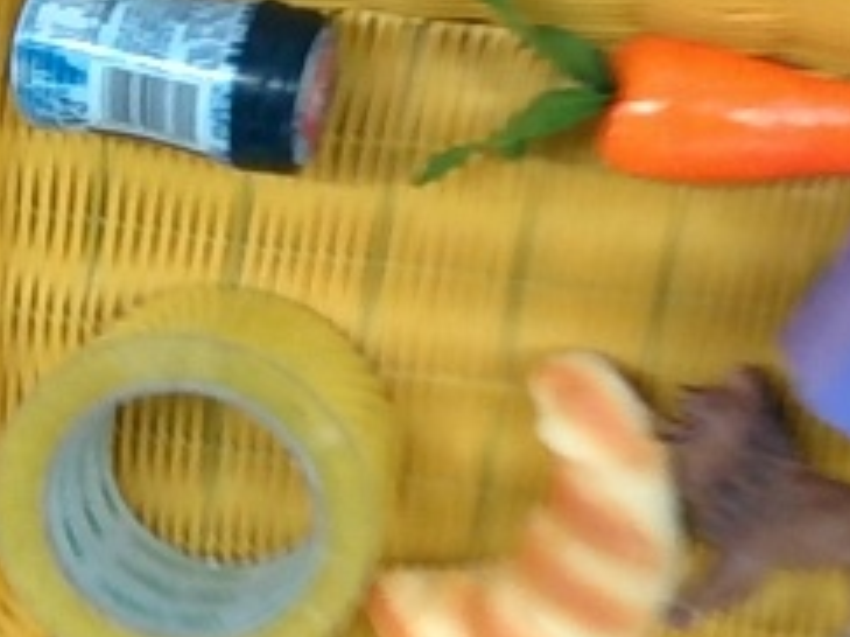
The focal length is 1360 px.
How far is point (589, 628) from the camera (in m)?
0.41
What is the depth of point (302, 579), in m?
0.40
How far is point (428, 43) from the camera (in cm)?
40.8
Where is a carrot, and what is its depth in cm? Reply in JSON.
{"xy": [690, 113], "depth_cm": 37.6}
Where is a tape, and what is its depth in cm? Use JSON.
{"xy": [180, 621], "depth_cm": 40.5}
